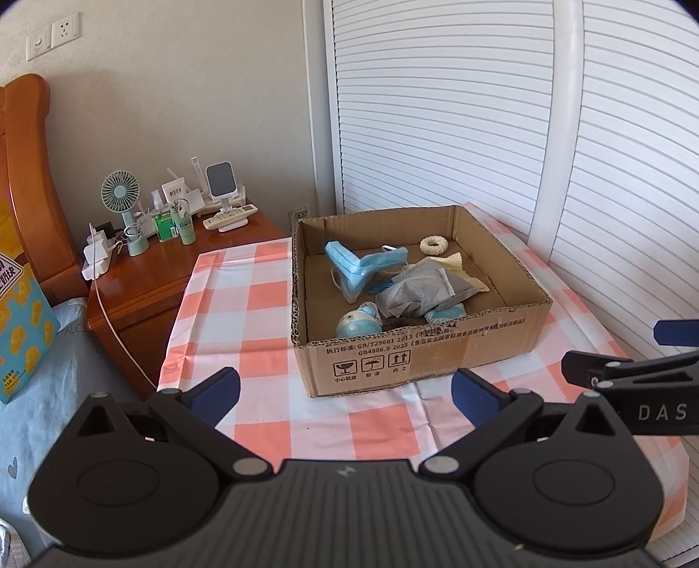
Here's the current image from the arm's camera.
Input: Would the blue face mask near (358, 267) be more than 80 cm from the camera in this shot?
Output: No
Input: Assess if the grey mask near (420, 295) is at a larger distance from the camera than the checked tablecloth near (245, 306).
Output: No
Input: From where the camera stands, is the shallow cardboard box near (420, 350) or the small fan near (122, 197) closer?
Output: The shallow cardboard box
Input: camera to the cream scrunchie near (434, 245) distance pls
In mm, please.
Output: 484 mm
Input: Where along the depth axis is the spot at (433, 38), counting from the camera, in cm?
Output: 51 cm
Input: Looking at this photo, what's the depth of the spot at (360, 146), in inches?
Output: 35 in
